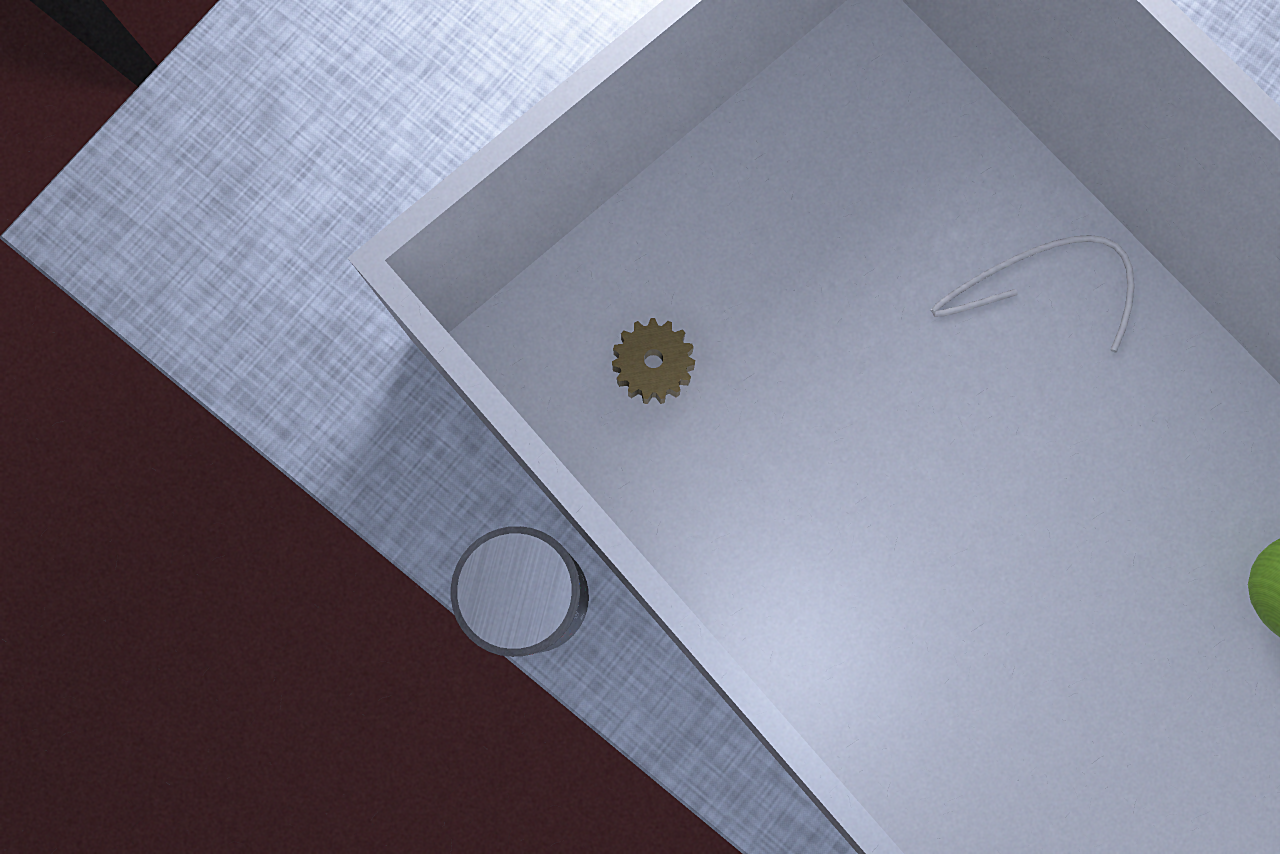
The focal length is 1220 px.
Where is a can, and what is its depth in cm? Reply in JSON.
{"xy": [518, 592], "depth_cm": 61.8}
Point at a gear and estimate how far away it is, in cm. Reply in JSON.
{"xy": [659, 347], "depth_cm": 74.4}
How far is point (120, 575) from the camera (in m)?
1.653
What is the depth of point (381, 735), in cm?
161.9
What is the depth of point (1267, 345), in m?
0.739
